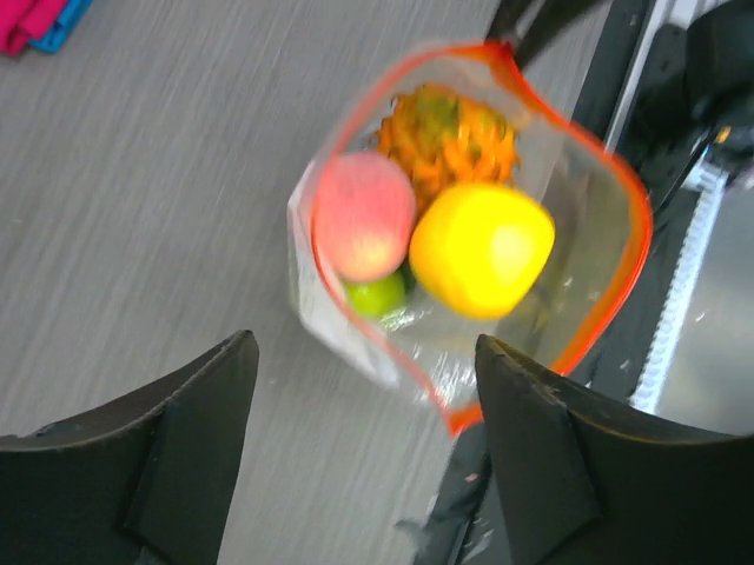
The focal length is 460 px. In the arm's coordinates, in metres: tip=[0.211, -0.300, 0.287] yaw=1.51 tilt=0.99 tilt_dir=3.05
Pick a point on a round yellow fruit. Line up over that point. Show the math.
Round yellow fruit: pixel (483, 240)
Where the gripper would land: (357, 339)
Offset right in the picture: about 0.061 m
Offset up in the picture: about 0.050 m
Picture right, in the arm's axes = (cos(yaw), sin(yaw)) = (cos(1.51), sin(1.51)) = (0.061, 0.998)
Picture up, in the arm's axes = (-sin(yaw), cos(yaw)) = (-0.998, 0.061)
Move = offset right * picture right + offset up * picture up = 0.061 * (0.061, 0.998) + 0.050 * (-0.998, 0.061) = (-0.046, 0.064) m
Goal = tip + move = (0.211, -0.300) + (-0.046, 0.064) = (0.165, -0.236) m
Distance to move = sqrt((-0.046)^2 + 0.064^2) = 0.079 m
Lined up to begin with (within 0.02 m)? 0.079 >= 0.02, so no
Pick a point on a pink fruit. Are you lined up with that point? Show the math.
Pink fruit: pixel (365, 203)
Where the gripper would land: (357, 339)
Offset right in the picture: about 0.003 m
Offset up in the picture: about 0.073 m
Picture right, in the arm's axes = (cos(yaw), sin(yaw)) = (cos(1.51), sin(1.51)) = (0.061, 0.998)
Picture up, in the arm's axes = (-sin(yaw), cos(yaw)) = (-0.998, 0.061)
Move = offset right * picture right + offset up * picture up = 0.003 * (0.061, 0.998) + 0.073 * (-0.998, 0.061) = (-0.073, 0.007) m
Goal = tip + move = (0.211, -0.300) + (-0.073, 0.007) = (0.138, -0.293) m
Distance to move = sqrt((-0.073)^2 + 0.007^2) = 0.073 m
Lined up (within 0.02 m)? 0.073 >= 0.02, so no
